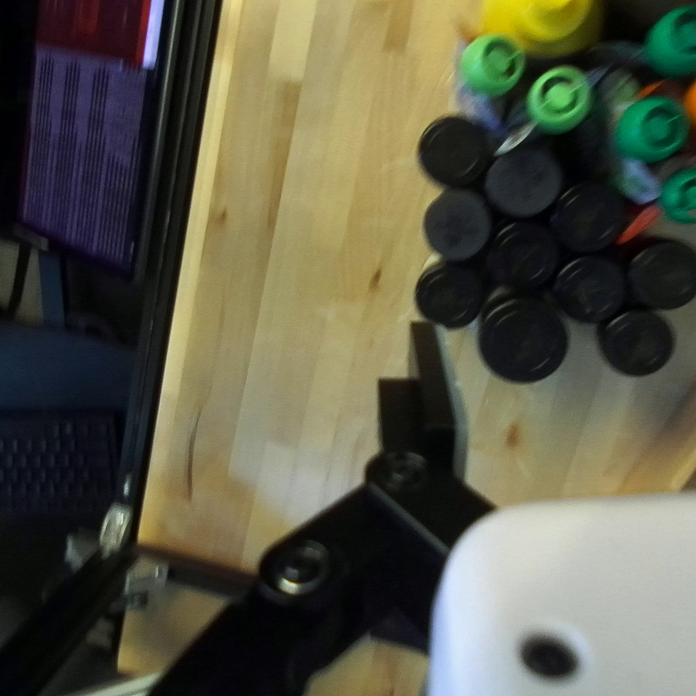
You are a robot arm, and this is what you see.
1. How far does the table @ (272,323) sit from the big black-lidded jar @ (523,337)? (Unit: centimeters) Format: JSON
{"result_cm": 23.2}
2. What's the distance from my viewpoint to the big black-lidded jar @ (523,337)? (Unit: centimeters) Format: JSON
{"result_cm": 41.7}
3. How wide is the smaller black-lidded jar @ (636,342), for grasping purposes? (Unit: centimeters) Format: JSON
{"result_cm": 4.4}
4. How wide should I open the fingers to get around the black-lidded jar @ (525,256)? (Unit: centimeters) Format: JSON
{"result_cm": 4.4}
5. What does the big black-lidded jar @ (523,337) measure across? (Unit: centimeters) Format: JSON
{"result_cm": 5.5}
6. What's the distance between the pouches @ (652,130) and the black-lidded jar @ (525,256)? (Unit: centimeters) Format: JSON
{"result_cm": 10.4}
7. hey which is further back, the black-lidded jar @ (525,256) or the table @ (272,323)
Format: JSON
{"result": "table"}
